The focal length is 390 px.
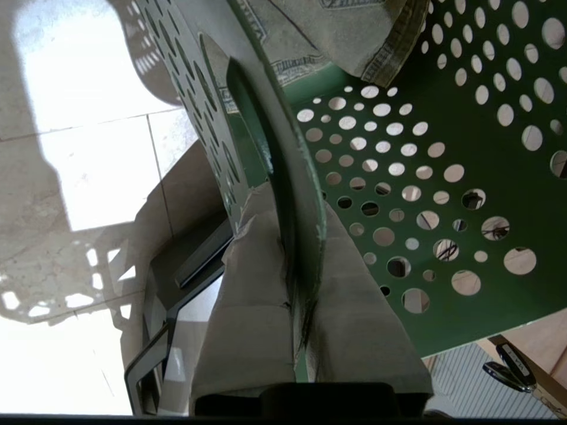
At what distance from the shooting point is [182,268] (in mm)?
499

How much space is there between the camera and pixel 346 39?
338 millimetres

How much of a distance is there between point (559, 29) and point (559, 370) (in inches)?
76.33

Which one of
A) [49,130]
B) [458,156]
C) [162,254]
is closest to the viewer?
[458,156]

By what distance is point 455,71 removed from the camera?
317mm

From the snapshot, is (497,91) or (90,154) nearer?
(497,91)

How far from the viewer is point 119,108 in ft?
1.776

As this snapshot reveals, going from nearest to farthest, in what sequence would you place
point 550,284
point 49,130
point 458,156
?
point 550,284
point 458,156
point 49,130

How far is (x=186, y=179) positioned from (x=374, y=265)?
43.8cm

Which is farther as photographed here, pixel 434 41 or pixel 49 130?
pixel 49 130

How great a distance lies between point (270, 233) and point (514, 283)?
0.212 meters

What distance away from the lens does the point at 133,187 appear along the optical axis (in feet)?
1.985

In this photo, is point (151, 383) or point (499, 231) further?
point (151, 383)

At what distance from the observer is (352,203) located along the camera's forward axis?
0.306 metres

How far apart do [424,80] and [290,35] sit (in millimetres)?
121

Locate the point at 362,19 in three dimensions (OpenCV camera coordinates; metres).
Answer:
(0.065, -0.163, 0.329)

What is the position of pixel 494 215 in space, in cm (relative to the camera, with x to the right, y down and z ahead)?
(14.5, 0.2, 27.7)

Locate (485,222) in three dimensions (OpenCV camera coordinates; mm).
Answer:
(140, 7, 278)

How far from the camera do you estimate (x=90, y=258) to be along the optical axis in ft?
2.076

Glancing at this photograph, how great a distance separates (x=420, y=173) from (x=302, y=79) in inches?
5.50

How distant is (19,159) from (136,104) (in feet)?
0.599

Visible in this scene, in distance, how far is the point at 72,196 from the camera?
56.9cm

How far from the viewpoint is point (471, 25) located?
29.3 cm
